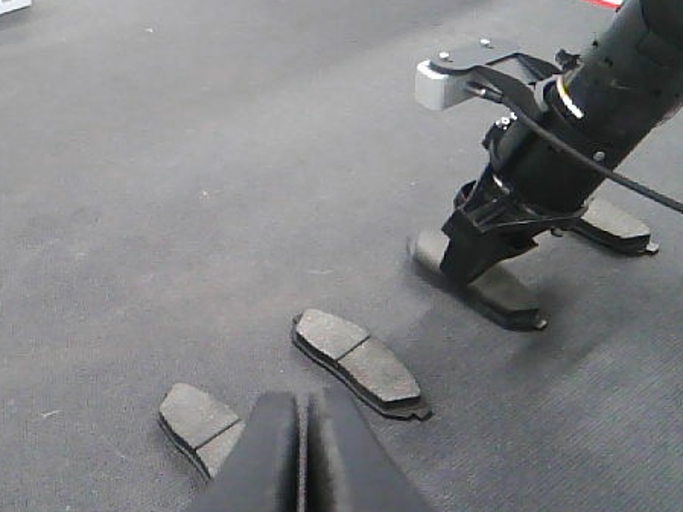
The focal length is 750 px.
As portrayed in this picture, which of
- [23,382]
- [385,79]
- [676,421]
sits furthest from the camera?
[385,79]

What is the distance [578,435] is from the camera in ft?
1.415

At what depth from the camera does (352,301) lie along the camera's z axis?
0.523 metres

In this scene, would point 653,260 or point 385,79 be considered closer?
point 653,260

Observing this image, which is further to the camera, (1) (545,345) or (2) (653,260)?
(2) (653,260)

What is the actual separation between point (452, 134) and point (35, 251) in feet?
1.254

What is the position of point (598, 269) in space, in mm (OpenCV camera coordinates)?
(182, 10, 545)

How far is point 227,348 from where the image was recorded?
1.599ft

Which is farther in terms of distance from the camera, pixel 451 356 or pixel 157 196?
pixel 157 196

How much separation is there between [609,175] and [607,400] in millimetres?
135

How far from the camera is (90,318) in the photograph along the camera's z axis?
512 mm

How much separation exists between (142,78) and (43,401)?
1.565 ft

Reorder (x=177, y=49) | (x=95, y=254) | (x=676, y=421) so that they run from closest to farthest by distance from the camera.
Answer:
(x=676, y=421) < (x=95, y=254) < (x=177, y=49)

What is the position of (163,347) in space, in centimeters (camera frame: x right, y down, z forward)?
(-11.7, 6.0, 48.9)

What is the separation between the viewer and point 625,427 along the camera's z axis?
1.427 feet

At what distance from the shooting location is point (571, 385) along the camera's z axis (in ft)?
1.510

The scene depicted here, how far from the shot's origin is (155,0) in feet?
3.391

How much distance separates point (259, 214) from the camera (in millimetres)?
608

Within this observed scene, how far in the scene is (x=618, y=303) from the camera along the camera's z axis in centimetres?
51.7

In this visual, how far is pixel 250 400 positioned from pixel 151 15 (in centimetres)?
70.3

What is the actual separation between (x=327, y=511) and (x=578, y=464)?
0.360 meters

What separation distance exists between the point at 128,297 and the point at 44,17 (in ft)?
2.084

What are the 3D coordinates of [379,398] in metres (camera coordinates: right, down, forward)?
(0.022, 0.083, 0.438)
